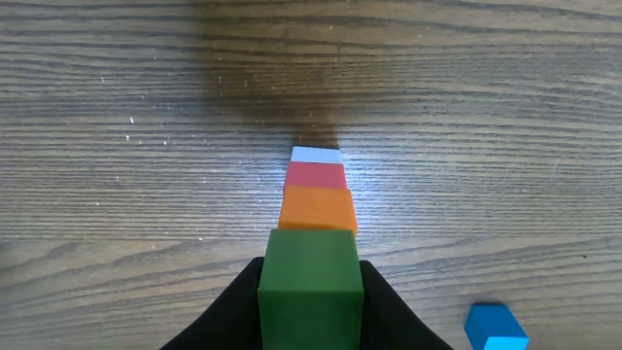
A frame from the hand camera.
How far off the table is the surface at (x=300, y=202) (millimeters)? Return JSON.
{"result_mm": 59}

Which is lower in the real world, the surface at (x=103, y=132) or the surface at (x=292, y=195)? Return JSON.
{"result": "surface at (x=103, y=132)"}

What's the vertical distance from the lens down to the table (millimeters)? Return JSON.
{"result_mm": 164}

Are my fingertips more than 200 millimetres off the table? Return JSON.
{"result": false}

